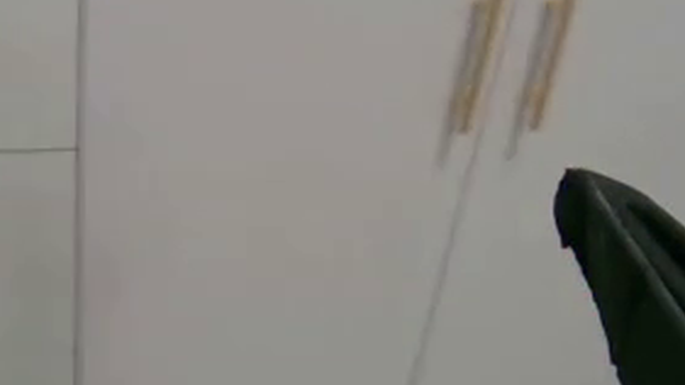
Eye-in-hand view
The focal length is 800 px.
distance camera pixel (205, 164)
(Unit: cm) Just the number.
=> 80.5
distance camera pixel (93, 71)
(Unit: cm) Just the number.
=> 70.4
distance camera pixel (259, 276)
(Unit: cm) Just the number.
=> 90.6
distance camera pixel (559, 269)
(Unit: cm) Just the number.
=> 111.5
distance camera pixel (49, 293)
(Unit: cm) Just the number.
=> 79.8
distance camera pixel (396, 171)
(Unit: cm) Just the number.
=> 90.9
